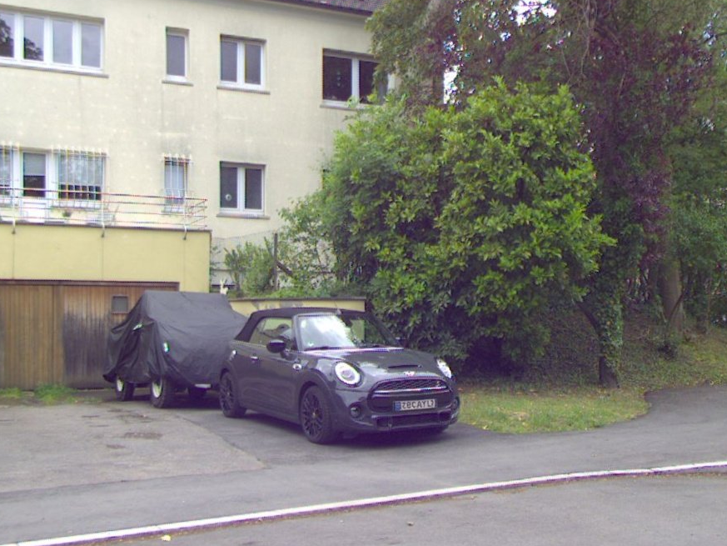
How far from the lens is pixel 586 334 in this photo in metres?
16.1

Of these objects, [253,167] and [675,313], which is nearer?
[675,313]

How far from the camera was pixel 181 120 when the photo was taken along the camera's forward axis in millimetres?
19077

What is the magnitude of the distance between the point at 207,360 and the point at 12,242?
5807 mm

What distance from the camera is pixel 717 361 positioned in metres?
16.5

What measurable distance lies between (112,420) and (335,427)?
2704 millimetres

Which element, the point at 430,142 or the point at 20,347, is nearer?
the point at 430,142

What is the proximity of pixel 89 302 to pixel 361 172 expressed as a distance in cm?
664

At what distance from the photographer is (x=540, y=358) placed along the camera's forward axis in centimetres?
1450

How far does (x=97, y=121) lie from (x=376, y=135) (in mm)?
8315

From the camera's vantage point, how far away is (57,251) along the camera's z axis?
1565cm

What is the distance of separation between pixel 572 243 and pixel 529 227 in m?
0.95

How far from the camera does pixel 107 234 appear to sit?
16.1 metres

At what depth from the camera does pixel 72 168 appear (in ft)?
59.6

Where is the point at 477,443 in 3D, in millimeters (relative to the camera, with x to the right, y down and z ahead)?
(1159, 1687, 8468)

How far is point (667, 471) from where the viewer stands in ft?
24.6

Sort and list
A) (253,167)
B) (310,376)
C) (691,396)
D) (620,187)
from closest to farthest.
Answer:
(310,376)
(691,396)
(620,187)
(253,167)

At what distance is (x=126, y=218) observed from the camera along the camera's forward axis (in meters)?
18.4

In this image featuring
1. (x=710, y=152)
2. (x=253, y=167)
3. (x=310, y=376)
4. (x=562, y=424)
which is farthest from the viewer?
(x=710, y=152)

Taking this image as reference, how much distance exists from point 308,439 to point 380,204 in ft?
16.0

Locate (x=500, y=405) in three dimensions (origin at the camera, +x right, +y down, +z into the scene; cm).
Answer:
(172, 161, 1044)

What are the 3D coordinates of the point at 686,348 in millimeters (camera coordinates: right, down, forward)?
(6537, 1489, 17028)
